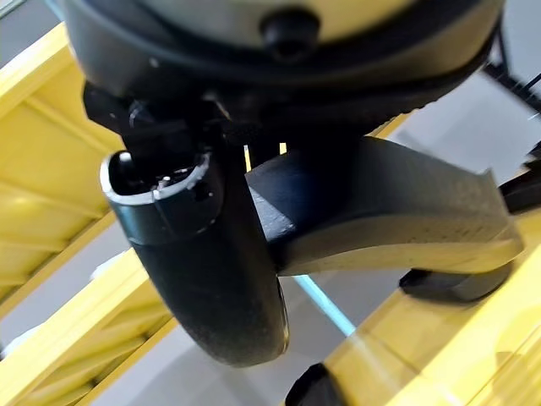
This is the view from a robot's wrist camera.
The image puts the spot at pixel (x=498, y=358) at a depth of 31cm.
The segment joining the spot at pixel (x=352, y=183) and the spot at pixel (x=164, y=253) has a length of 6cm.
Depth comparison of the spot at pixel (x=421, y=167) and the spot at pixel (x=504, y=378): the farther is the spot at pixel (x=504, y=378).
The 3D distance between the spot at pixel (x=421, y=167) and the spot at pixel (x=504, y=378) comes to 35cm.
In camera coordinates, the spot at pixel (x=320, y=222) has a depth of 8cm.
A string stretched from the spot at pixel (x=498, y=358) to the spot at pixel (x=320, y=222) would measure 39cm.
